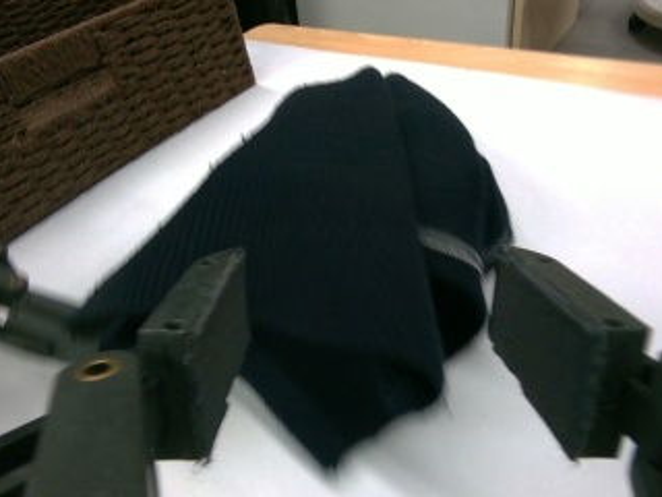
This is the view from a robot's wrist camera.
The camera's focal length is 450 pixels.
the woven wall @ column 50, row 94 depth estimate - 354 mm
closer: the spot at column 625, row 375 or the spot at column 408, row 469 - the spot at column 625, row 375
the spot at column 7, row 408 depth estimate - 257 mm
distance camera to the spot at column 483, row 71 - 427 mm
